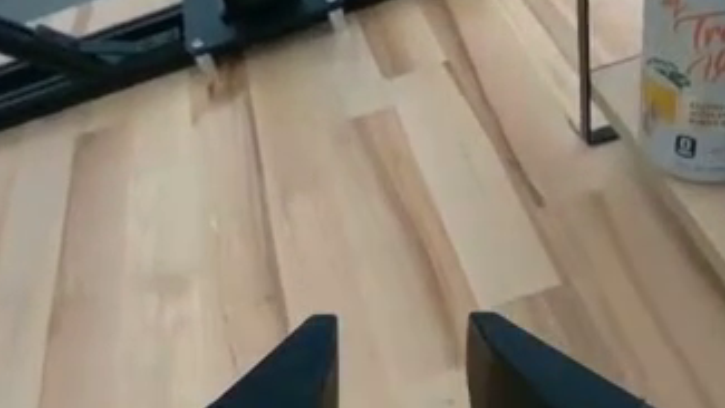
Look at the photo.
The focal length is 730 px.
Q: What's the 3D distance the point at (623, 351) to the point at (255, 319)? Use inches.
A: 7.1 in.
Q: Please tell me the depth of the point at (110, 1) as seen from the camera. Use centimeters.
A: 69.2 cm.
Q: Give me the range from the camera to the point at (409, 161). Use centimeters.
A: 43.6 cm.
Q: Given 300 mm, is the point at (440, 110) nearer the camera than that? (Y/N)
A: N.
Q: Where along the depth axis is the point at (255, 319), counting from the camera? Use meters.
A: 0.378 m.
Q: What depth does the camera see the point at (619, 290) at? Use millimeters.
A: 340 mm.
